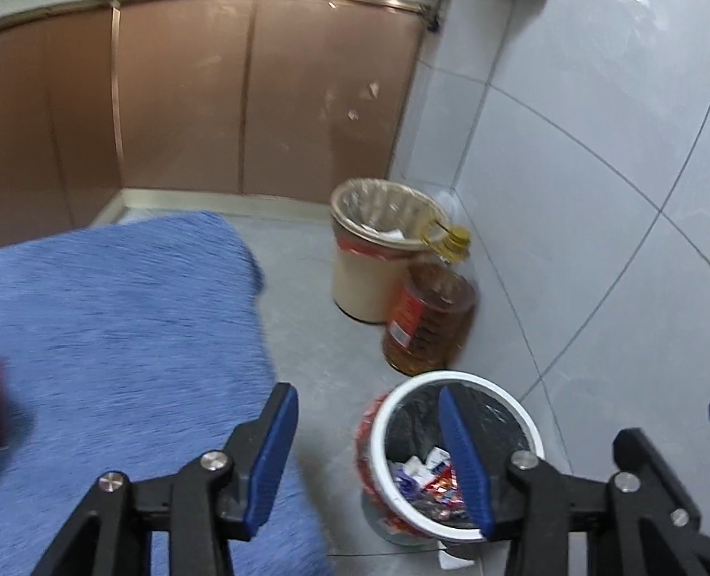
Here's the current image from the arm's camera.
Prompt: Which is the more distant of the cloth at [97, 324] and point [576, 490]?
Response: the cloth at [97, 324]

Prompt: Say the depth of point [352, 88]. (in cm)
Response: 89.4 cm

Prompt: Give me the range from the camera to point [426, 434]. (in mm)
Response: 561 mm

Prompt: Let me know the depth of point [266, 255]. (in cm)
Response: 104.2 cm

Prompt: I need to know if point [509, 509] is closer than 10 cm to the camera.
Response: yep

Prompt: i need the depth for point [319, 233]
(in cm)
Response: 116.0 cm

